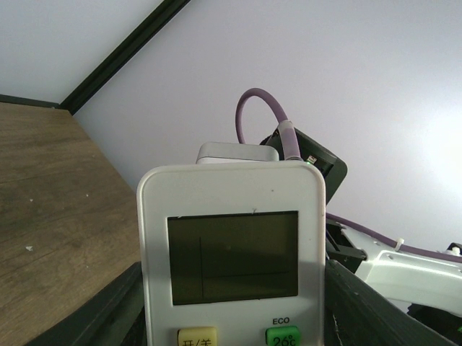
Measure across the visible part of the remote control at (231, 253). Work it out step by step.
Real size ≈ 5.5 cm
Endpoints: (141, 253), (324, 253)
Size in the image = 324 - 141 = 183 px
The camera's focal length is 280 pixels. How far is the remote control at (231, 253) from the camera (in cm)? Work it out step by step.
Distance = focal length * real size / size in the image = 280 * 5.5 / 183 = 8.4 cm
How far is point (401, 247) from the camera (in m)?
0.306
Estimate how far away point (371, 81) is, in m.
0.639
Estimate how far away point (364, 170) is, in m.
0.666
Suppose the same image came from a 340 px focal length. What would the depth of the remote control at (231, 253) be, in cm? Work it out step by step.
Distance = focal length * real size / size in the image = 340 * 5.5 / 183 = 10.2 cm
